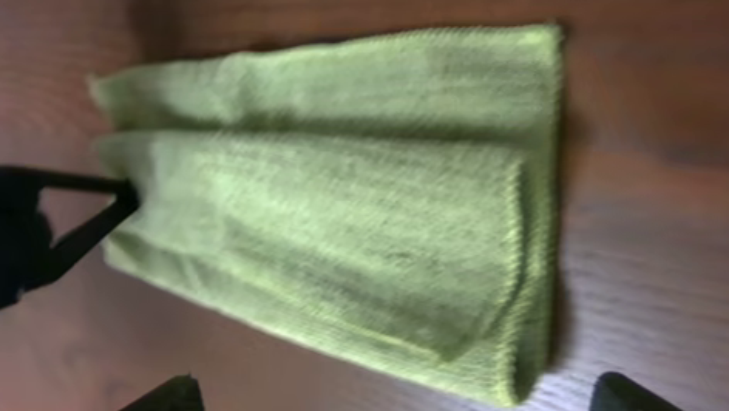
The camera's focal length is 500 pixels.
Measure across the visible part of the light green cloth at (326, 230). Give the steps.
Real size ≈ 13.0 cm
Opposite edges: (326, 45), (326, 353)
Size in the image = 353 - 45 = 308 px
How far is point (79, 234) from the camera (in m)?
0.287
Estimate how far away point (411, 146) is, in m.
0.175
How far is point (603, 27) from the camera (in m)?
0.139
